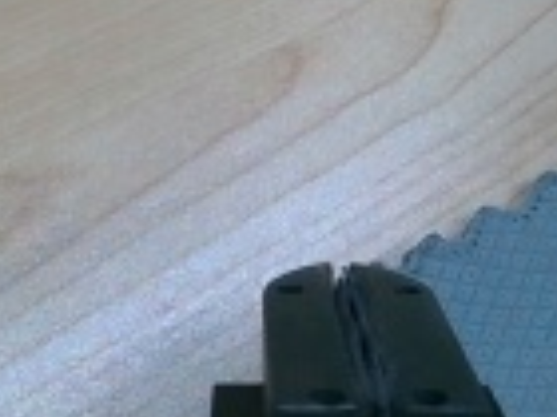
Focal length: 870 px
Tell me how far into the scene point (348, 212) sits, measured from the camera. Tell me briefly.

It's roughly 0.135m from the lens.

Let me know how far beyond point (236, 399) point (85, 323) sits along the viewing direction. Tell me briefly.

Point (85, 323) is 0.031m farther back.

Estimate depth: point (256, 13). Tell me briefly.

Roughly 0.154m from the viewpoint.

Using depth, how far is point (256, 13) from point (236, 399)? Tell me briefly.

Estimated: 0.085m.

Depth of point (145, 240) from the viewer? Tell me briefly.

Approximately 0.127m.

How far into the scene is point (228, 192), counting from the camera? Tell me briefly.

Estimated at 0.134m.

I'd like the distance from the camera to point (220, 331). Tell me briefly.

Close to 0.121m.

